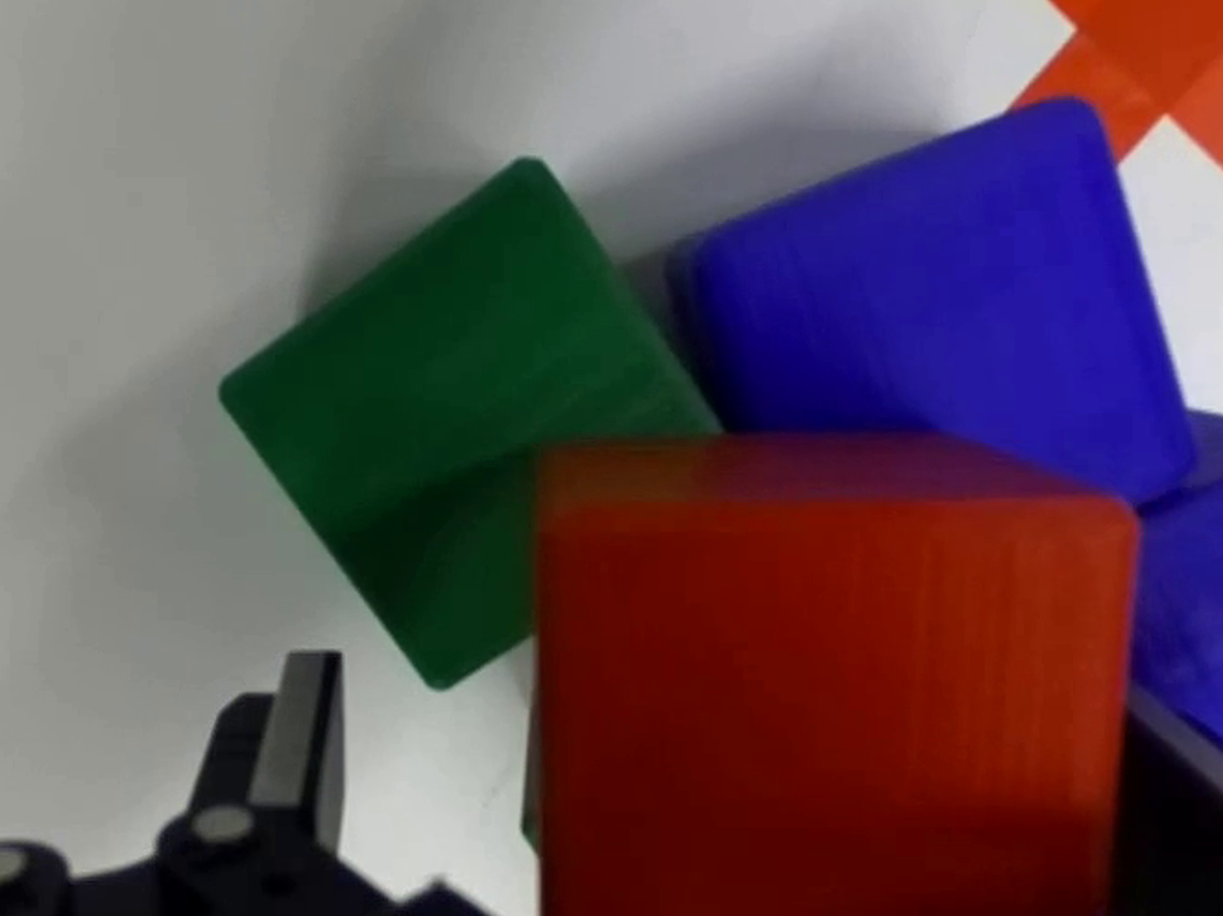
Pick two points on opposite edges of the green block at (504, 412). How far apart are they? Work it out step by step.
Physical span ≈ 4.9 cm
Edge pixels: (323, 546), (643, 310)
Apparent span = √((643 − 323)² + (546 − 310)²) = 398 px
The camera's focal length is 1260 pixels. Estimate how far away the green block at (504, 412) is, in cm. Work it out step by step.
Distance = focal length × physical span / apparent span = 1260 × 4.9 / 398 = 15.5 cm
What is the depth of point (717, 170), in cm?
19.5
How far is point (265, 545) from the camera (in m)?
0.215
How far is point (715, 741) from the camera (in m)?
0.111
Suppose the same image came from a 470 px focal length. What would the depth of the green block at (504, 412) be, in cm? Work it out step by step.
Distance = focal length × physical span / apparent span = 470 × 4.9 / 398 = 5.8 cm
